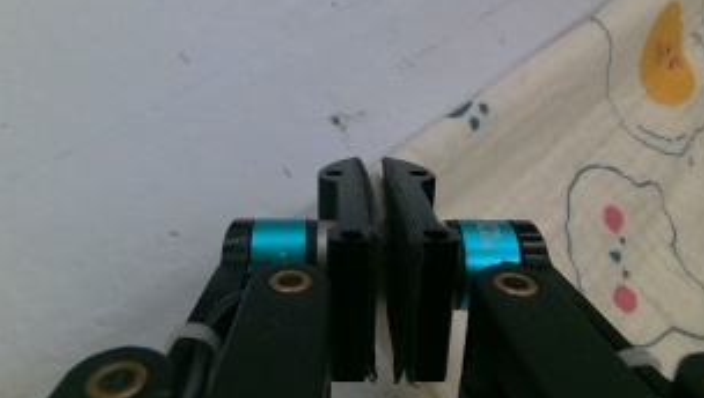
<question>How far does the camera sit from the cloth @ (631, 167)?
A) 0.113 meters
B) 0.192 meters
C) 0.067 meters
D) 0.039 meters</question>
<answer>B)</answer>
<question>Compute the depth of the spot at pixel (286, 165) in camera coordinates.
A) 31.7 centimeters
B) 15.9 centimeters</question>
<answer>B)</answer>
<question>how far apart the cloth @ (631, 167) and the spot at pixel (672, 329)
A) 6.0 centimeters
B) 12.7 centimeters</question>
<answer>A)</answer>
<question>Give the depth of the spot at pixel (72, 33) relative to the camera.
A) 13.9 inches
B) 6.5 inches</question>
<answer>B)</answer>
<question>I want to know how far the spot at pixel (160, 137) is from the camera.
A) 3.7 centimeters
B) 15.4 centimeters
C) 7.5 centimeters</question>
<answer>B)</answer>
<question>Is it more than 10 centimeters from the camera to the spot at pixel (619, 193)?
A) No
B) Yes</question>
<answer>B)</answer>
